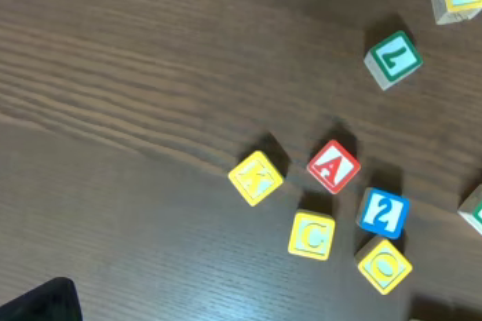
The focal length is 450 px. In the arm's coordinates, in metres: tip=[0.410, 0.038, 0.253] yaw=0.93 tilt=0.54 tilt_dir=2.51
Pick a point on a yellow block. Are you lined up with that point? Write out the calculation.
Yellow block: pixel (310, 241)
Spot straight below the gripper: (290, 217)
Error right in the picture ~ 0.015 m
Error up in the picture ~ -0.015 m
Picture right, in the arm's axes = (cos(yaw), sin(yaw)) = (cos(0.93), sin(0.93)) = (0.598, 0.802)
Picture up, in the arm's axes = (-sin(yaw), cos(yaw)) = (-0.802, 0.598)
Move = error right * picture right + error up * picture up = 0.015 * (0.598, 0.802) + (-0.015) * (-0.802, 0.598) = (0.021, 0.003) m
New position = tip + move = (0.410, 0.038) + (0.021, 0.003) = (0.431, 0.041) m
Distance to move = sqrt(0.021**2 + 0.003**2) = 0.021 m
Lined up (within 0.02 m)? 0.021 >= 0.02, so no
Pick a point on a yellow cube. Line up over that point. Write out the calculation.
Yellow cube: pixel (255, 178)
Spot straight below the gripper: (290, 217)
Error right in the picture ~ -0.026 m
Error up in the picture ~ 0.030 m
Picture right, in the arm's axes = (cos(yaw), sin(yaw)) = (cos(0.93), sin(0.93)) = (0.598, 0.802)
Picture up, in the arm's axes = (-sin(yaw), cos(yaw)) = (-0.802, 0.598)
Move = error right * picture right + error up * picture up = -0.026 * (0.598, 0.802) + 0.030 * (-0.802, 0.598) = (-0.040, -0.003) m
New position = tip + move = (0.410, 0.038) + (-0.040, -0.003) = (0.370, 0.035) m
Distance to move = sqrt((-0.040)**2 + (-0.003)**2) = 0.040 m
Lined up before the move (within 0.02 m)? 0.040 >= 0.02, so no
